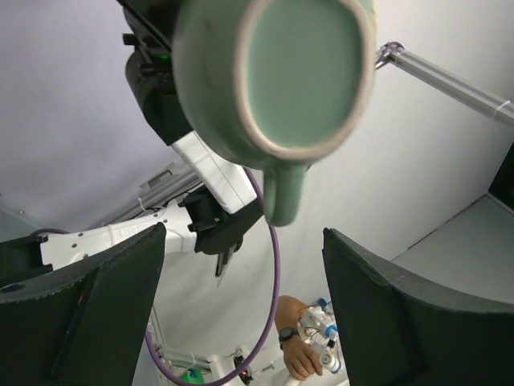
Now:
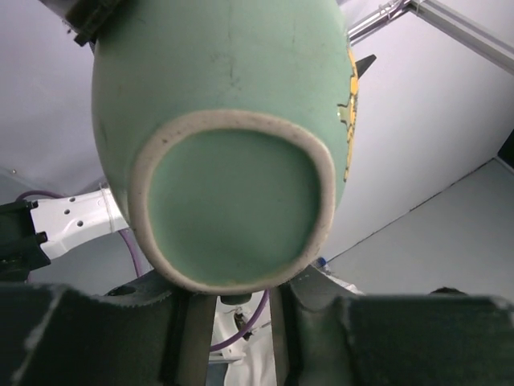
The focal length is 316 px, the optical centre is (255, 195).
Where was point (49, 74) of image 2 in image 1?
[63, 121]
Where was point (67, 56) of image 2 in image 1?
[81, 106]
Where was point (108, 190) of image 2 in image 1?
[114, 225]
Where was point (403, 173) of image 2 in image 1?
[398, 210]
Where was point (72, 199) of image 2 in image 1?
[80, 234]
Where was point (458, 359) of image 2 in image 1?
on the gripper
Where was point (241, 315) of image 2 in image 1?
[240, 357]
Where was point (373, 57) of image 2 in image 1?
hidden
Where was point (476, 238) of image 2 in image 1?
[477, 274]
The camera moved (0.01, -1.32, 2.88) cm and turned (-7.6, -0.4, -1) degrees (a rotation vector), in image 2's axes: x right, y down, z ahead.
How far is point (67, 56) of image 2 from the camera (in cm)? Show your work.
Same point in image 1: (81, 106)
Lens distortion: small
Corrected for the turn = (81, 106) rotated by (7.6, 0.4, 1) degrees = (77, 56)
Disparity in x = 77 − 67 = 10 px
Pixels from centre = 77 − 255 = -178 px
Depth = (focal length × move right − pixels from centre × move ahead) / disparity = (316 × 0.01 − (-178) × 2.88) / 10 = (3.16 − (-512.64)) / 10 = 515.8 / 10 = 51.6 cm
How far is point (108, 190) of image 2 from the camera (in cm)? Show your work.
Same point in image 1: (114, 225)
Lens distortion: small
Corrected for the turn = (114, 225) rotated by (7.6, 0.4, 1) degrees = (117, 181)
Disparity in x = 117 − 108 = 9 px, too small to triangulate
Estimated depth ≈ 42.3 cm
